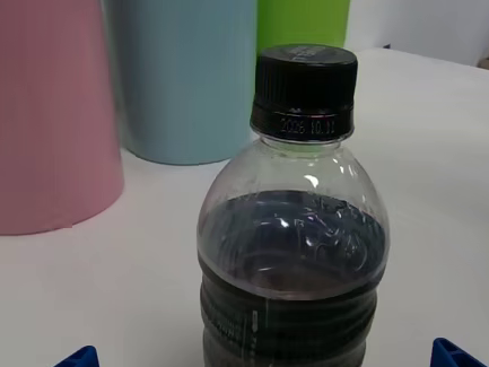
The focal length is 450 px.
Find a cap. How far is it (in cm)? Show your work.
Location: (294, 94)
Endpoints: (255, 90), (353, 96)
Apparent size = sqrt((353 - 255)**2 + (96 - 90)**2) = 98 px
Real size ~ 2.9 cm
Depth = focal length * real size / apparent size = 450 * 2.9 / 98 = 13.3 cm
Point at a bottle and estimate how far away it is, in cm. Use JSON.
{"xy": [293, 254], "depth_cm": 13.4}
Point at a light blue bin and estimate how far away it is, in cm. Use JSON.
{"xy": [181, 18], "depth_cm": 39.9}
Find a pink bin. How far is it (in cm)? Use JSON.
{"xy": [59, 146], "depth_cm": 34.4}
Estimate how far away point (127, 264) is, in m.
0.339
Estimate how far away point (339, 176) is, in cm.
13.8
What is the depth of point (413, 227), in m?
0.388
